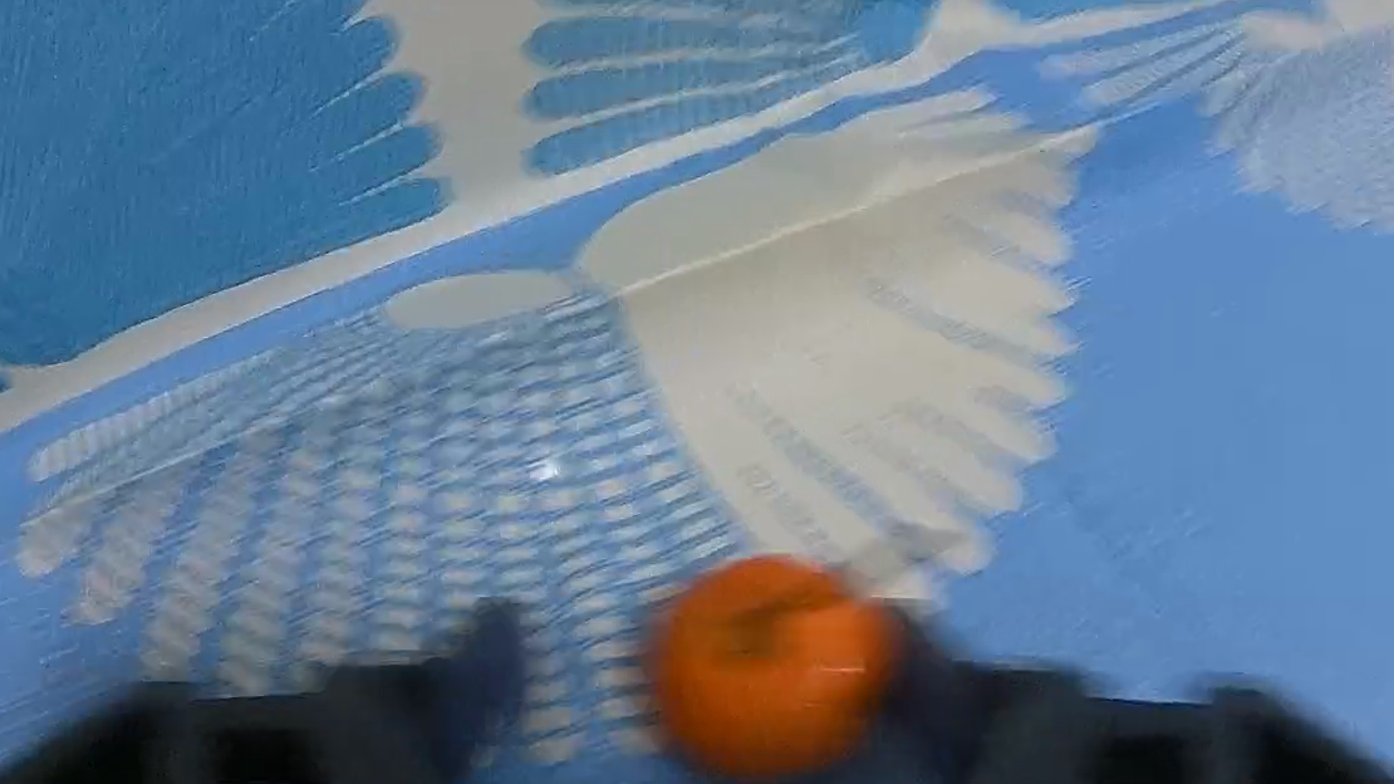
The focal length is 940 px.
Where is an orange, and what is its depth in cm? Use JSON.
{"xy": [769, 661], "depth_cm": 13.5}
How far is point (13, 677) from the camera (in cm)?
14.3
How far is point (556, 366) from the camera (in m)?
0.190
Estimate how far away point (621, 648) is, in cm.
16.0
